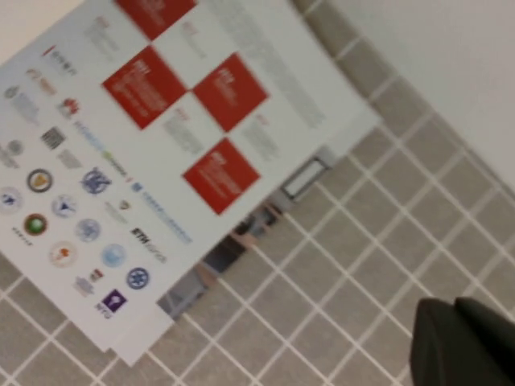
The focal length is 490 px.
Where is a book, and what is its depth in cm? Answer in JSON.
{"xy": [161, 121], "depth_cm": 38.4}
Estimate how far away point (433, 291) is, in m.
0.449
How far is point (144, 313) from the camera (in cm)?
38.4
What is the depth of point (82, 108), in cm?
37.1
